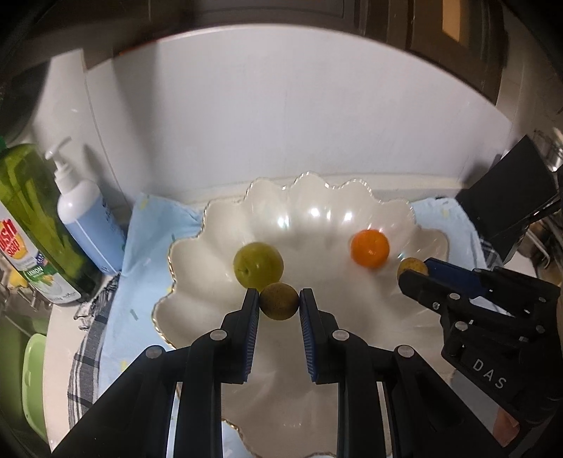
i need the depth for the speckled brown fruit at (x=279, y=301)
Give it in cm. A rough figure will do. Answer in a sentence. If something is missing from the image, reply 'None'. The speckled brown fruit at (x=279, y=301) lies at roughly 11 cm from the camera.
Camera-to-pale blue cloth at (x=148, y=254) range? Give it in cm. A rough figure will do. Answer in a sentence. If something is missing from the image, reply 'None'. In this image, the depth of the pale blue cloth at (x=148, y=254) is roughly 24 cm.
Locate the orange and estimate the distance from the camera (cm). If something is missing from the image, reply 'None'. (x=369, y=247), 22 cm
